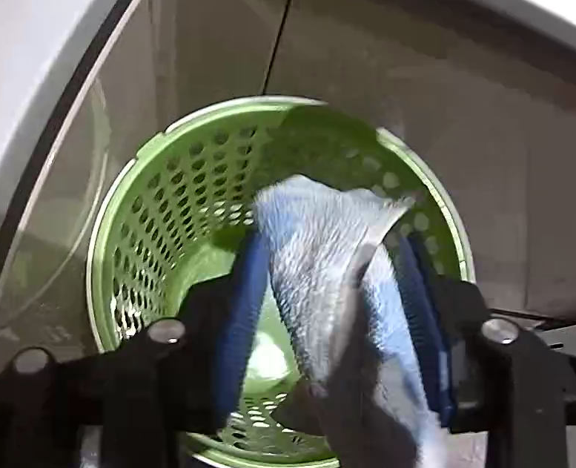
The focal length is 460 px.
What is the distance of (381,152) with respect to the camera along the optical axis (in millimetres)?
323

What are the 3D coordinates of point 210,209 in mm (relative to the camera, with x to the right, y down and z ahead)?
(-74, -22, 433)

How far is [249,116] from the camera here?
31.1cm

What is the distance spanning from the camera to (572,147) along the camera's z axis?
31.1cm

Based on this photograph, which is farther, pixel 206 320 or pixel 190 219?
pixel 190 219

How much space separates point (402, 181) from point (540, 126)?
115 mm

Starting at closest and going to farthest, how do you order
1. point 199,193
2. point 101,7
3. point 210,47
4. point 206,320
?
point 206,320 < point 101,7 < point 210,47 < point 199,193

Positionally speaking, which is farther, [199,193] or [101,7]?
[199,193]

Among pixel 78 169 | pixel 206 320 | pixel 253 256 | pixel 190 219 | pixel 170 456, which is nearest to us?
pixel 170 456

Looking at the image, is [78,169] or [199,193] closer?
[78,169]

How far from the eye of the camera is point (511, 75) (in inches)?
10.02

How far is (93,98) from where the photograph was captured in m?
0.218

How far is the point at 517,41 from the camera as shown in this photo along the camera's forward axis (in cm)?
22.1

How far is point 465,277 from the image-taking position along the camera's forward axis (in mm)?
310

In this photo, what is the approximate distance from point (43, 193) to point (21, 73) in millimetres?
74

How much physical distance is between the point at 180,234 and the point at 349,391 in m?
0.333

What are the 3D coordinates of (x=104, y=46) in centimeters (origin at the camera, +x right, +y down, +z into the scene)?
(-9.4, -8.8, 20.1)

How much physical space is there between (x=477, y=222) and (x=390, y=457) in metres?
0.435

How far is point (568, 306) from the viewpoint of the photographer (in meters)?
0.762

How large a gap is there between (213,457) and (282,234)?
14.5cm

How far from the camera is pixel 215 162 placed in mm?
355

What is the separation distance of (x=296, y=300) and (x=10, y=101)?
113mm

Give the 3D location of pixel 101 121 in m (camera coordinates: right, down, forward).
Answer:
(-0.111, -0.062, 0.249)
